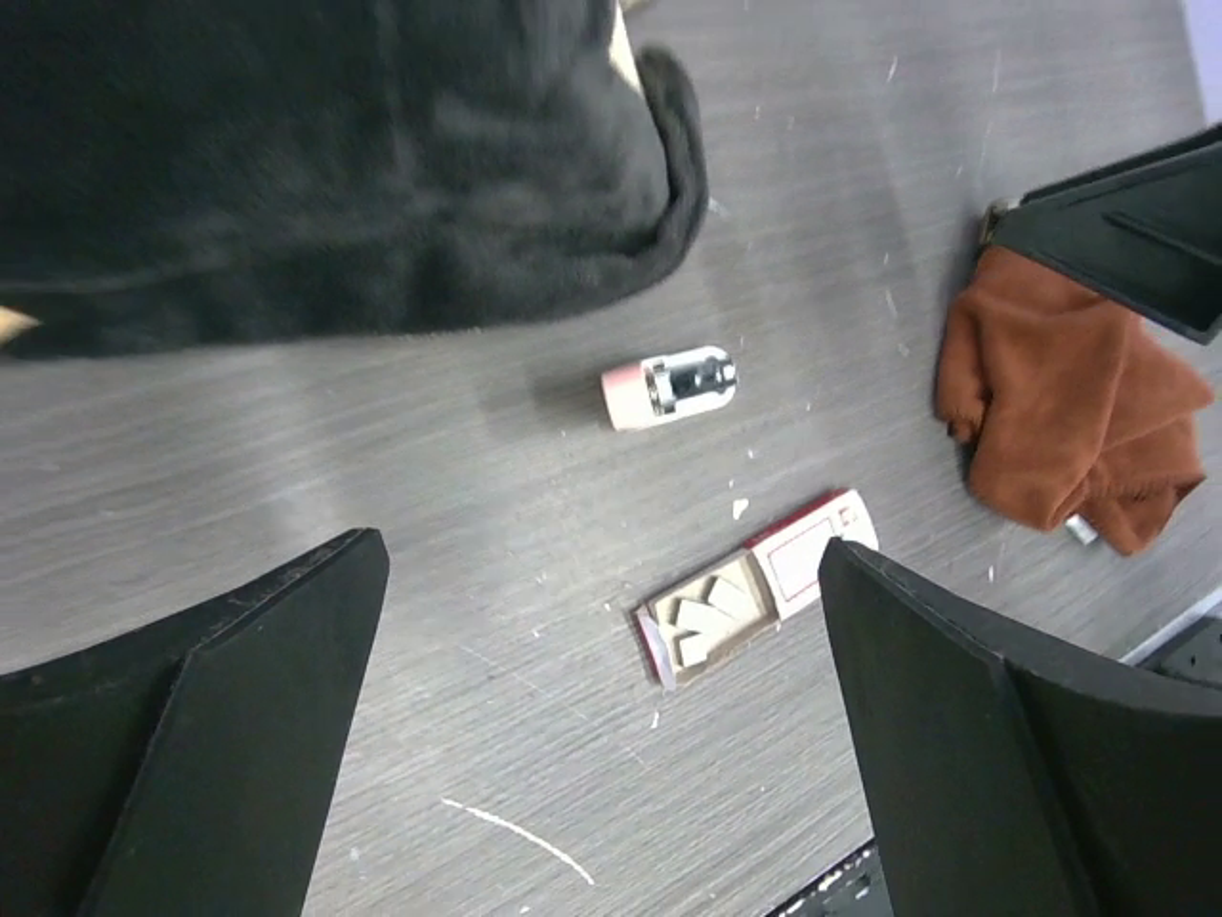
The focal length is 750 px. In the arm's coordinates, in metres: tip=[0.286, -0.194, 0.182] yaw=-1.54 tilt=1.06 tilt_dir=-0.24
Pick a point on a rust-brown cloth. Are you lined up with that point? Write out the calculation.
Rust-brown cloth: pixel (1072, 402)
Spot straight below the gripper: (422, 545)
Offset right in the image ≈ 0.336 m
Offset up in the image ≈ 0.080 m
Image right, in the arm's axes = (cos(yaw), sin(yaw)) = (cos(-1.54), sin(-1.54)) = (0.031, -1.000)
Image up, in the arm's axes = (-sin(yaw), cos(yaw)) = (1.000, 0.031)
Move = offset right × image right + offset up × image up = 0.336 × (0.031, -1.000) + 0.080 × (1.000, 0.031) = (0.090, -0.334) m
Target = tip + move = (0.286, -0.194) + (0.090, -0.334) = (0.376, -0.528) m
Distance to move = √(0.090² + (-0.334)²) = 0.346 m
Lined up (within 0.02 m)? 0.346 ≥ 0.02, so no
